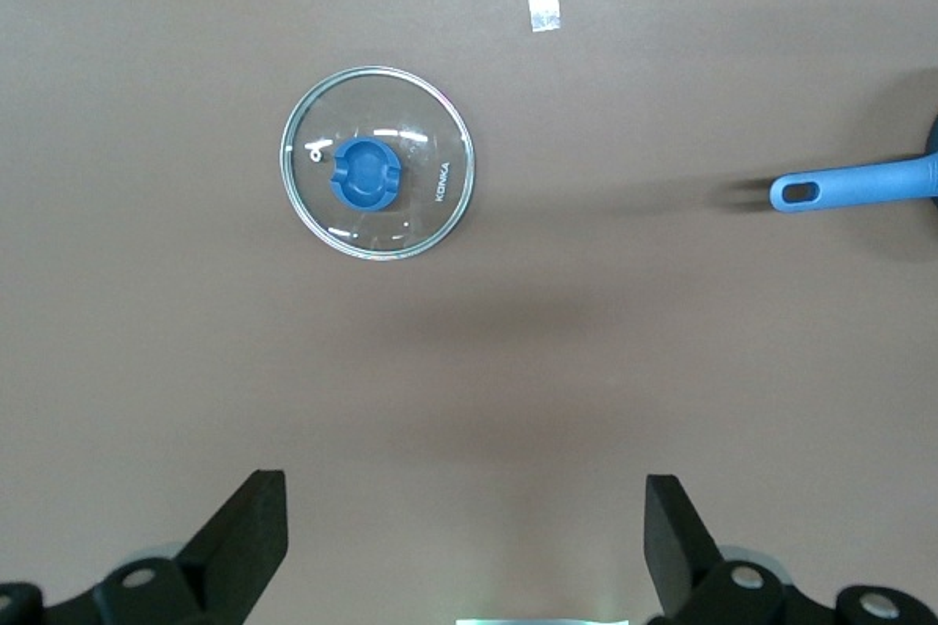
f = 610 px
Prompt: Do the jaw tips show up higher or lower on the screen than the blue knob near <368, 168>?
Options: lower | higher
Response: lower

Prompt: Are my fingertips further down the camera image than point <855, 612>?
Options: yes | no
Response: no

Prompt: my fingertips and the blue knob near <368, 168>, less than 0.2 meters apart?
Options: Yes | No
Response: No

